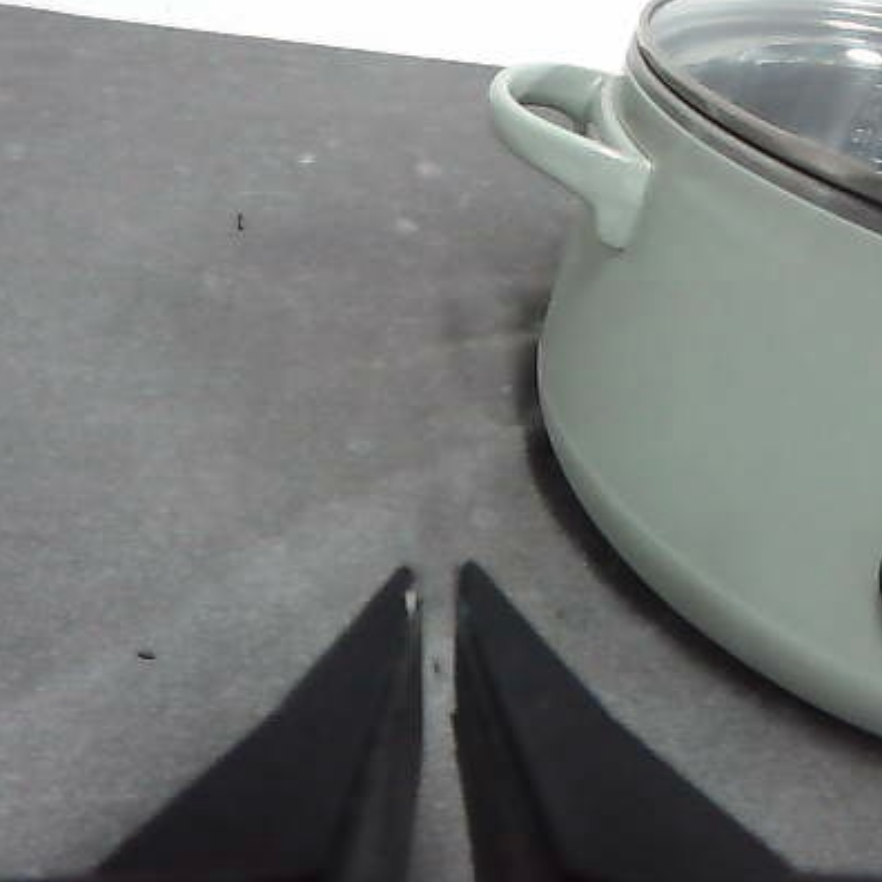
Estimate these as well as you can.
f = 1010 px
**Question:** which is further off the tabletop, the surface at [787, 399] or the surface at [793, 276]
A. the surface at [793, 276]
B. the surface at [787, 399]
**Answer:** A.

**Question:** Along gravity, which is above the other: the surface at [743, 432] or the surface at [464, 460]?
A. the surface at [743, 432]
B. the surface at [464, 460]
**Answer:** A.

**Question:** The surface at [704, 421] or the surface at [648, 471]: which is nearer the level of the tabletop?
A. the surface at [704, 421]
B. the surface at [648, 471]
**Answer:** B.

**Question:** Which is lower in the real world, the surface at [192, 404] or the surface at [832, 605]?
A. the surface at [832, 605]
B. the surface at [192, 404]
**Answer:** B.

